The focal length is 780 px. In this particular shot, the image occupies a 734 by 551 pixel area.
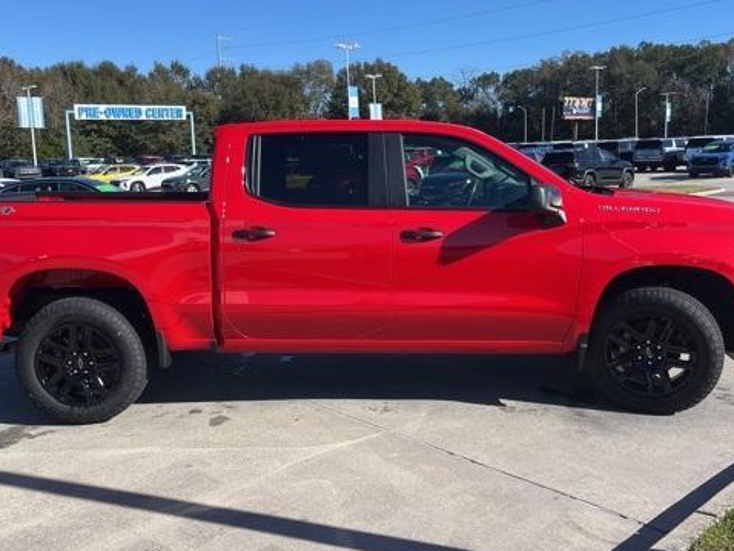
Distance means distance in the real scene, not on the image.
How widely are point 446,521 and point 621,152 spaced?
4501 centimetres

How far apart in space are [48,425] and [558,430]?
323 cm

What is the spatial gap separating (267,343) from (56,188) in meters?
17.8

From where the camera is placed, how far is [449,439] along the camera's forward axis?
15.3 ft

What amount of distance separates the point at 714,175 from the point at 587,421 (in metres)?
32.9

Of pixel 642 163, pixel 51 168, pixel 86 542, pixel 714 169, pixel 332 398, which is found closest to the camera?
pixel 86 542

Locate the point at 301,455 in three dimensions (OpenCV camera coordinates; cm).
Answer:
(-37, 102, 444)

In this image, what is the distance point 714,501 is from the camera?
11.9 feet

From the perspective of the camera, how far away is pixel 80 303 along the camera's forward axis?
4871 mm

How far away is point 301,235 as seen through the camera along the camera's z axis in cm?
468

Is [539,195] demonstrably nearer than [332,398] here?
Yes

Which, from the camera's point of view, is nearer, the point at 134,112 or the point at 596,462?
the point at 596,462

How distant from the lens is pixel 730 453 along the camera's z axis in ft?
14.5

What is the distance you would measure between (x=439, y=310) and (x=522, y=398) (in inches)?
42.6

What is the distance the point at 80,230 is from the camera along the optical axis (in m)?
4.69

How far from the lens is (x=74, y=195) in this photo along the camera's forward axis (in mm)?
5192

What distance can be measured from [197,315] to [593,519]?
2.57 m

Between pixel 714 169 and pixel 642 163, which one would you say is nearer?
pixel 714 169

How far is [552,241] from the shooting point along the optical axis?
186 inches

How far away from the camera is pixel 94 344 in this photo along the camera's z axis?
16.3 feet

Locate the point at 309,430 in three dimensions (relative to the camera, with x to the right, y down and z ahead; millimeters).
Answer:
(-358, 960, 4829)

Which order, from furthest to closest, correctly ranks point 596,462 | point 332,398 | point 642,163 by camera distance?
1. point 642,163
2. point 332,398
3. point 596,462

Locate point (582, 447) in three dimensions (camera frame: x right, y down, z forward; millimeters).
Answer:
(1242, 990, 4536)
